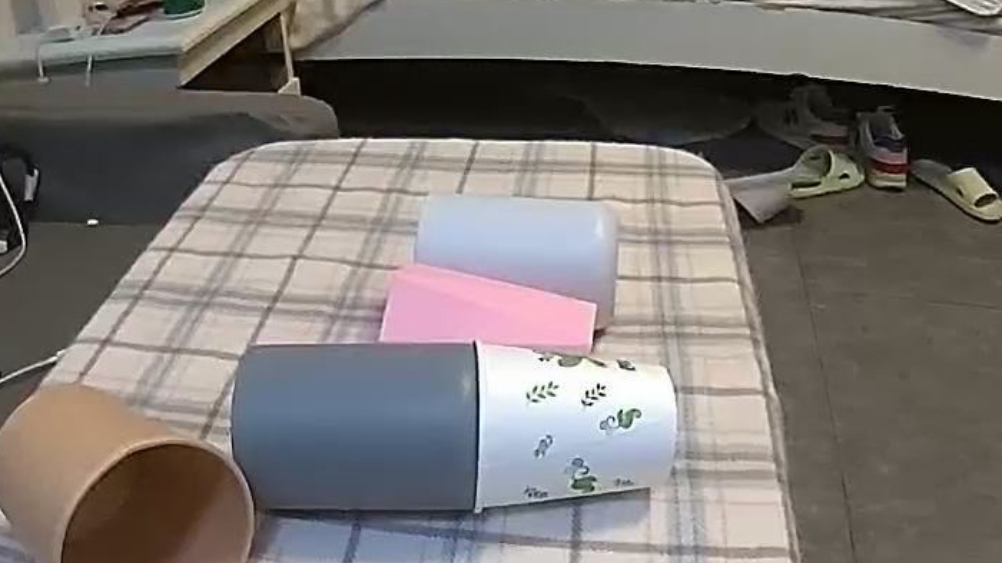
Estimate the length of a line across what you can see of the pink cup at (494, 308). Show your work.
True size ≈ 9.8 cm
Endpoints: (385, 303), (596, 313)
Size in the image = √((596 − 385)² + (313 − 303)²) = 211 px
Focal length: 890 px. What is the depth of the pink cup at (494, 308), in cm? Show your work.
Depth = focal length × true size ÷ size in the image = 890 × 9.8 ÷ 211 = 41.3 cm
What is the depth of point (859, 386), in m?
1.21
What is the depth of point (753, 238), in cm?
154.8
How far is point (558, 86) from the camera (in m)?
2.03
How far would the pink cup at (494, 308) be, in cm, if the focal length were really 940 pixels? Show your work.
Depth = focal length × true size ÷ size in the image = 940 × 9.8 ÷ 211 = 43.7 cm
